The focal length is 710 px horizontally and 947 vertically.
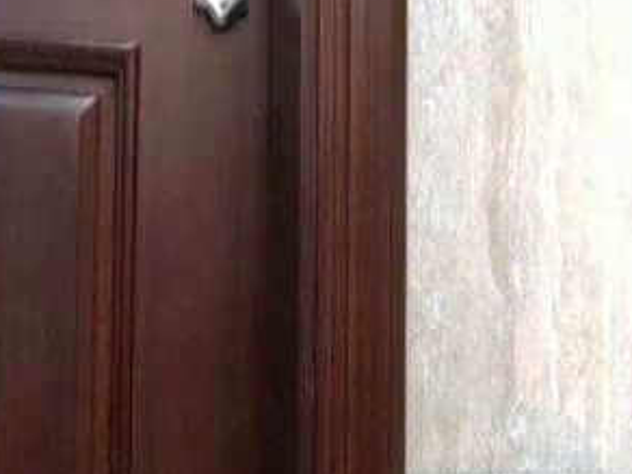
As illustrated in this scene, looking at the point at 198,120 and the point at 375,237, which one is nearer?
the point at 375,237

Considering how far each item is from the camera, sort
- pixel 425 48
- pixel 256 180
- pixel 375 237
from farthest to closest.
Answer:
pixel 256 180, pixel 425 48, pixel 375 237

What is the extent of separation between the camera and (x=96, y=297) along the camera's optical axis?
0.56 meters

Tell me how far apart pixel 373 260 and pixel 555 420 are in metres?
0.18

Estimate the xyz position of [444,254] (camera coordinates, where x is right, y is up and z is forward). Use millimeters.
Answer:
(96, -11, 552)

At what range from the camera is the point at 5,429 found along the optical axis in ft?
1.75

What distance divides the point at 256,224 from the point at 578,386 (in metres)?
0.28

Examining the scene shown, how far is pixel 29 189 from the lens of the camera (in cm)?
55.8

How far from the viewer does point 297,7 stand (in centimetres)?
57.2

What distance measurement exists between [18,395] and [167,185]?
7.08 inches

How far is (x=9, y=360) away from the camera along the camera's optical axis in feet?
1.77

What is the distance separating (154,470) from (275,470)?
0.338ft

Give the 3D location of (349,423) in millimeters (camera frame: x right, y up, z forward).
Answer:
(23, -100, 499)

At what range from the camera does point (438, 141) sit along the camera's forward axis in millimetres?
560

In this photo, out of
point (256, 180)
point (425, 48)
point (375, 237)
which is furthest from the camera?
point (256, 180)

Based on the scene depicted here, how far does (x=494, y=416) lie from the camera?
1.800 feet

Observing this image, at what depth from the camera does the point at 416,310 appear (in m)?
0.54

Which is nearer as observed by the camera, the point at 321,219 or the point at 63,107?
the point at 321,219

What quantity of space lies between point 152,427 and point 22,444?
0.11m

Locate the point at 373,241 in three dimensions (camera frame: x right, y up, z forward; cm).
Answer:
(4.0, -0.4, 51.5)

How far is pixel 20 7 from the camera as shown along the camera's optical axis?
0.57 meters

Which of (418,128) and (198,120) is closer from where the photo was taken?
(418,128)

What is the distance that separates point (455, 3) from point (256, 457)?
12.42 inches
